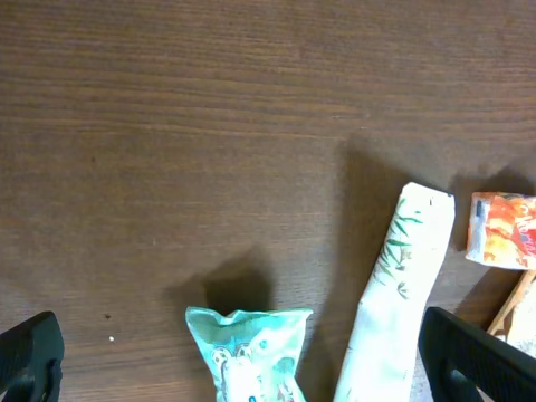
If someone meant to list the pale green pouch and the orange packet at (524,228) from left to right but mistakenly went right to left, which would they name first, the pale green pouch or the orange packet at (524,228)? The orange packet.
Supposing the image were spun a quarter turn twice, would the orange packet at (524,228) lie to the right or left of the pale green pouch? Left.
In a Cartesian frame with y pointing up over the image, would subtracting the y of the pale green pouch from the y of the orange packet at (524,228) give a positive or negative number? Positive.
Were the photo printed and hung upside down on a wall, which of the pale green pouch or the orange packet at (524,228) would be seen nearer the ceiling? The pale green pouch.
